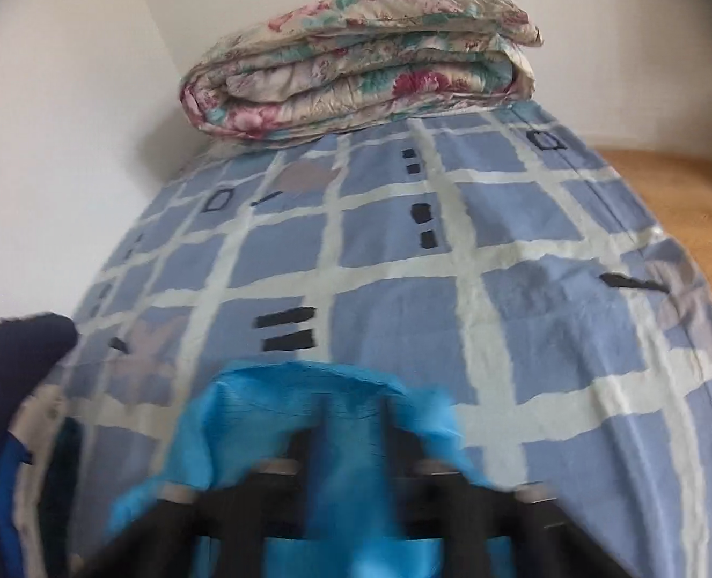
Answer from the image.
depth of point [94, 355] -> That's 36.4cm.
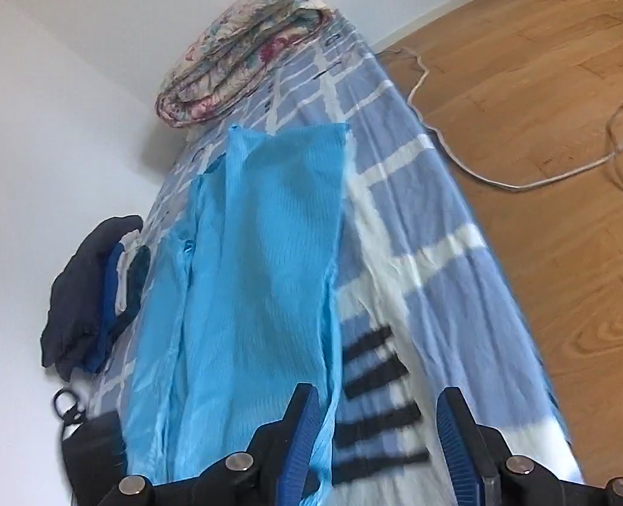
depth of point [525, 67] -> That's 77.7cm.
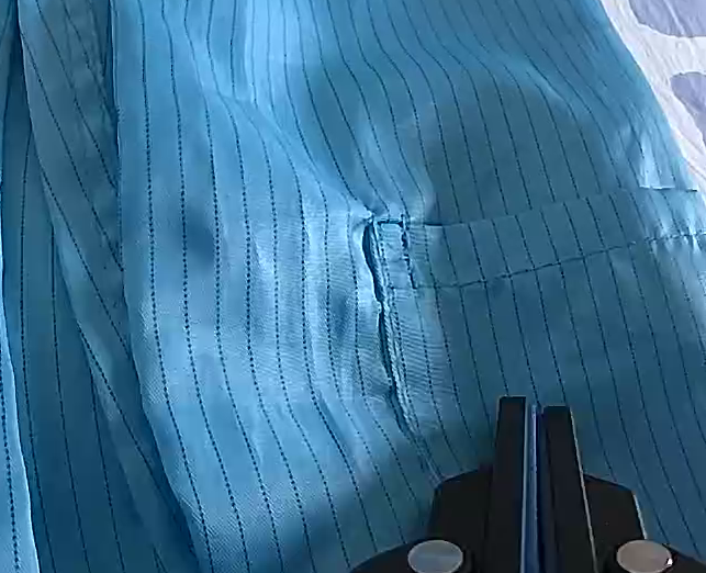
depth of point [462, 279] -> That's 13.1cm.
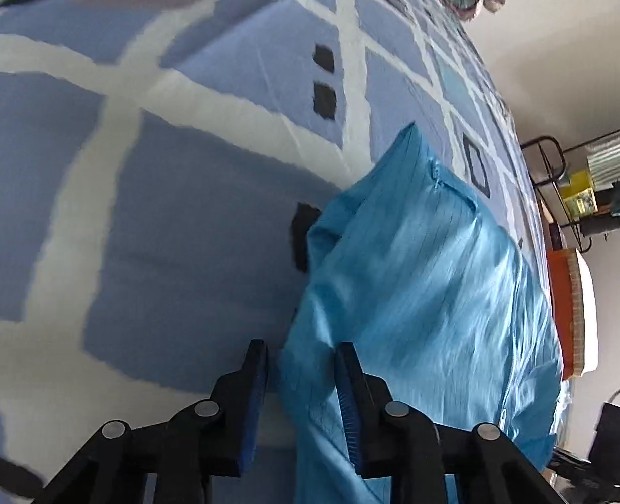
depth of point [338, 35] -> That's 23.2cm.
